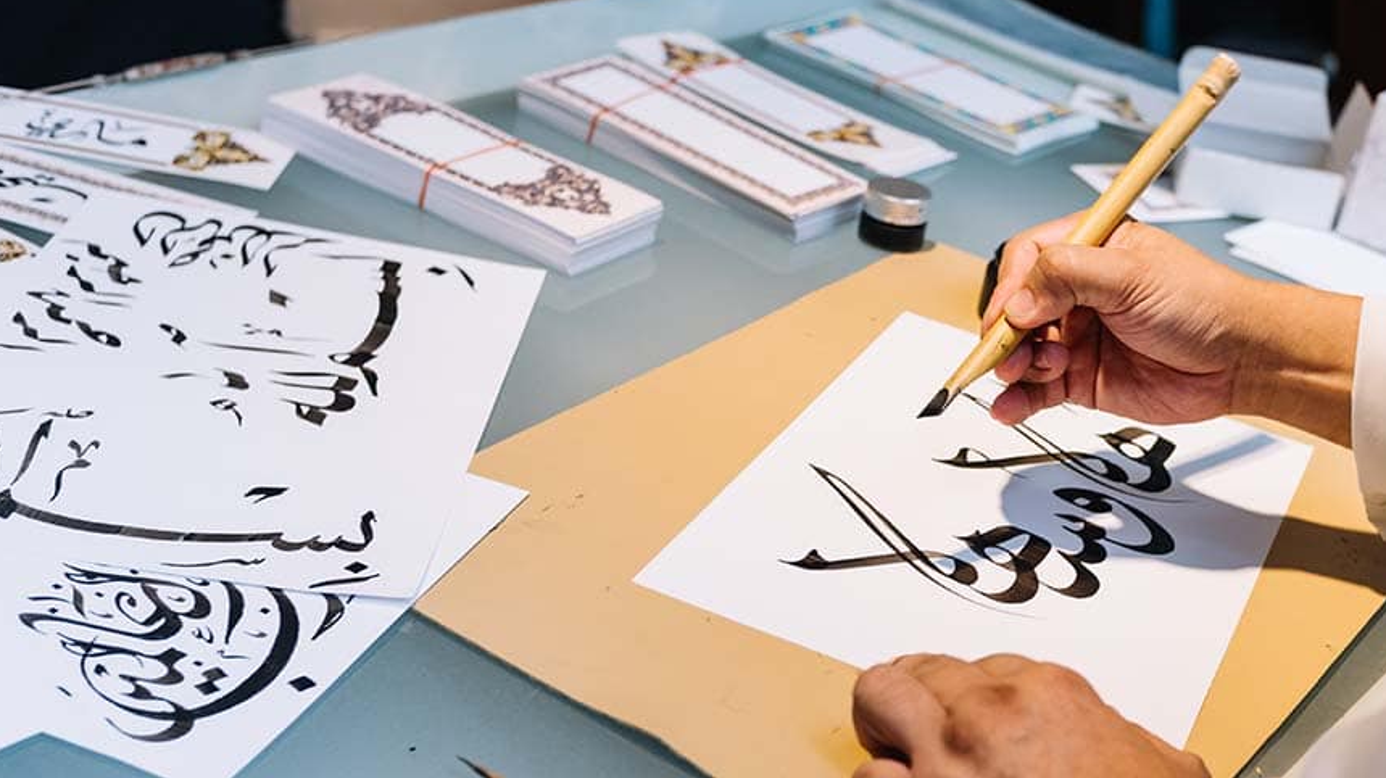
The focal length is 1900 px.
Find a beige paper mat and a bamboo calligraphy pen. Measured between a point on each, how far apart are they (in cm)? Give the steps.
Beige paper mat: pixel (777, 682), depth ≈ 70.5 cm
Bamboo calligraphy pen: pixel (1099, 216), depth ≈ 87.2 cm
Difference across the image ≈ 23.9 cm
Depth difference = 87.2 - 70.5 = 16.7 cm
Total distance = √(difference across the image² + depth difference²) = √(23.9² + 16.7²) = 29.2 cm
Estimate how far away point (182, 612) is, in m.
0.680
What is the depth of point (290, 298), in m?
0.858
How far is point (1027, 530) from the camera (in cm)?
81.1
